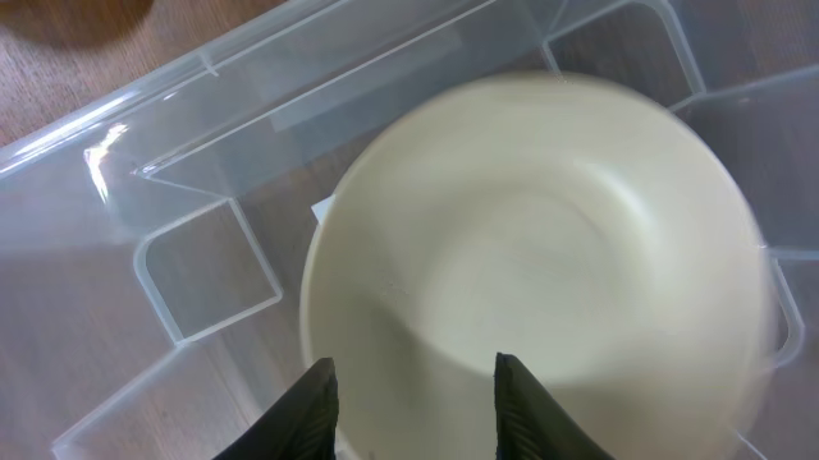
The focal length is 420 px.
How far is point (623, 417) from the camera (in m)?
0.207
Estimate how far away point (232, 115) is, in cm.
25.5
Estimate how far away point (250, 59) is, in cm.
25.2
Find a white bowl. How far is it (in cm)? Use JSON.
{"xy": [539, 235], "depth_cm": 23.5}
